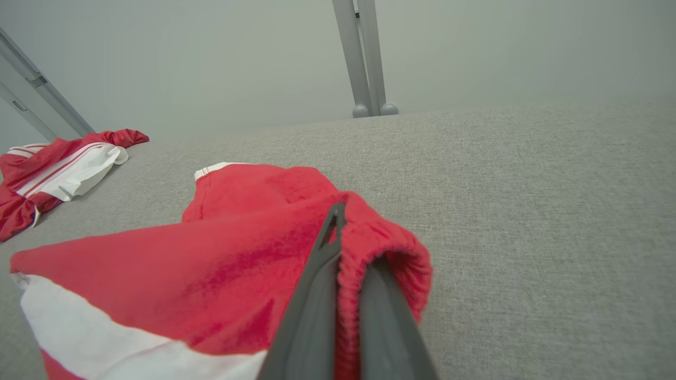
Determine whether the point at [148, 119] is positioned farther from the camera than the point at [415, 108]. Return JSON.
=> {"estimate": true}
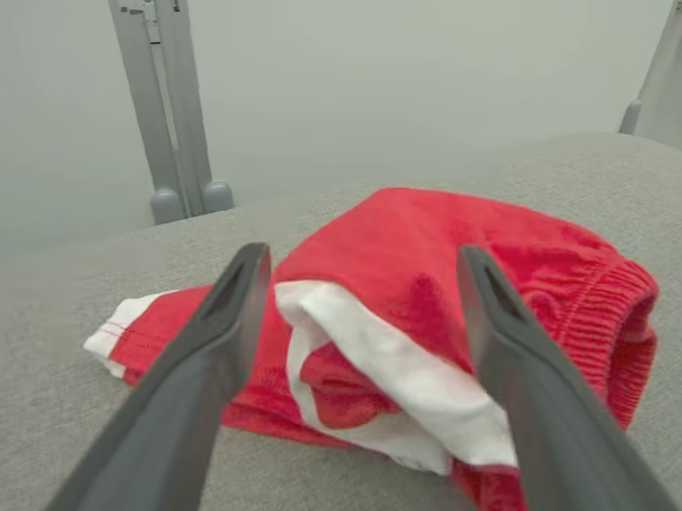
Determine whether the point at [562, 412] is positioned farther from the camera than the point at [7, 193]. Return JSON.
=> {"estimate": false}
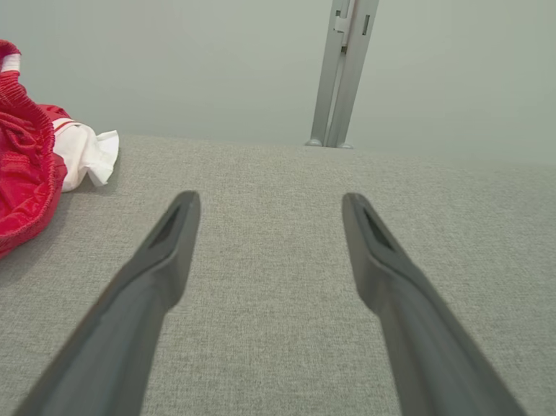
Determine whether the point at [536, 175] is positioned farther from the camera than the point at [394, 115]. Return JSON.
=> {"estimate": false}
